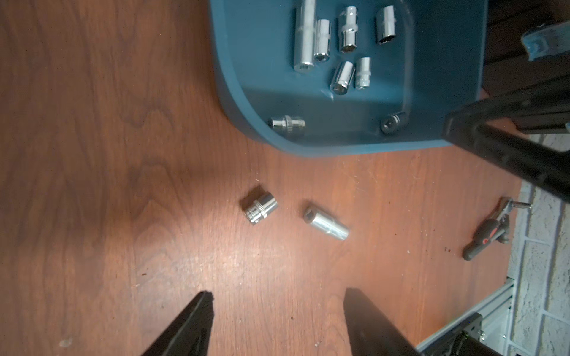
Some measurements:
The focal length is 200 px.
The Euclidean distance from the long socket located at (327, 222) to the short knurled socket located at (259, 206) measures 0.070 metres.
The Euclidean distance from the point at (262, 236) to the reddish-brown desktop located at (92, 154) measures 0.128 metres.
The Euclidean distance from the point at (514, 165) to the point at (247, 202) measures 0.169 metres.
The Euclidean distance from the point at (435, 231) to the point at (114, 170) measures 0.400 metres.
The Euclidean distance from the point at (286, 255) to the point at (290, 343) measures 0.091 metres.
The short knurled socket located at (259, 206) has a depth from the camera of 0.156 metres.
